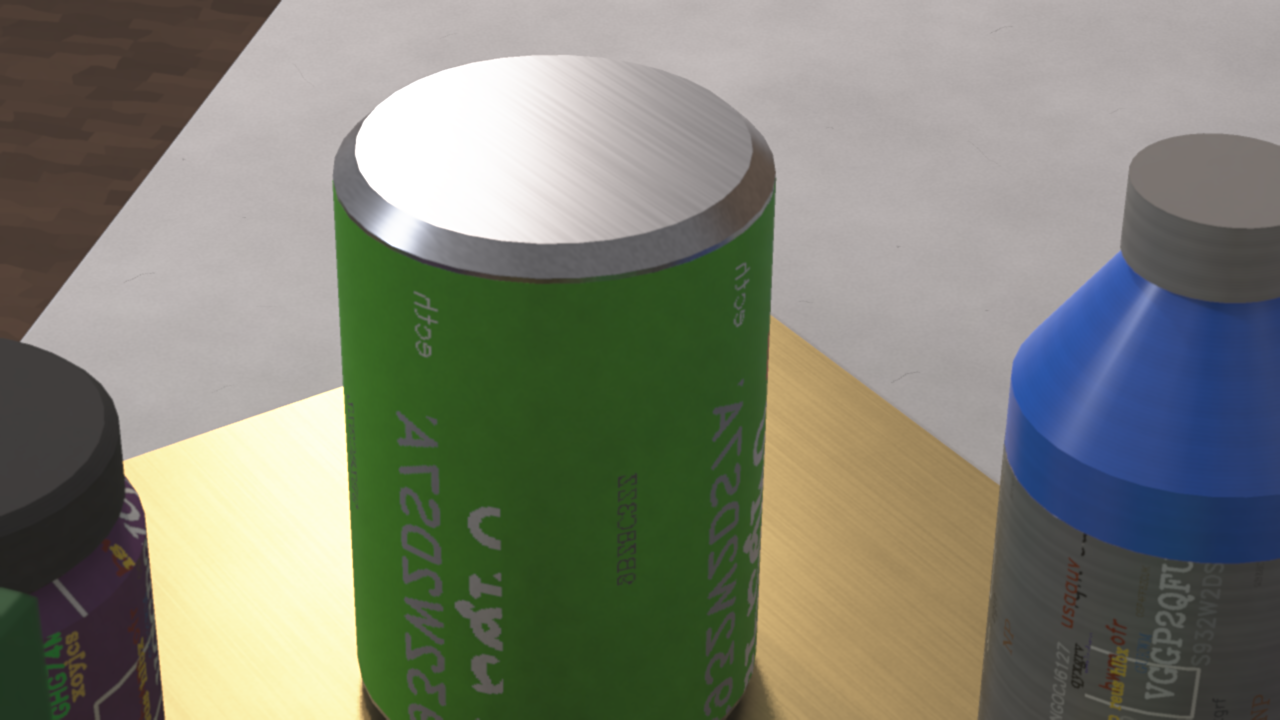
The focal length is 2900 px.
The camera depth at the can seen at 555,391 is forty-seven centimetres.
The photo places the spot at pixel 776,312 at a depth of sixty-five centimetres.
In camera coordinates, the spot at pixel 630,487 has a depth of forty-eight centimetres.
Of the spot at pixel 658,97 and the spot at pixel 783,221, the more remote from the camera is the spot at pixel 783,221.
Measured from the camera, the closer of the spot at pixel 46,111 and the spot at pixel 609,130 is the spot at pixel 609,130.
A straight line from the spot at pixel 46,111 to the can seen at 555,391 would be one hundred ninety-one centimetres long.
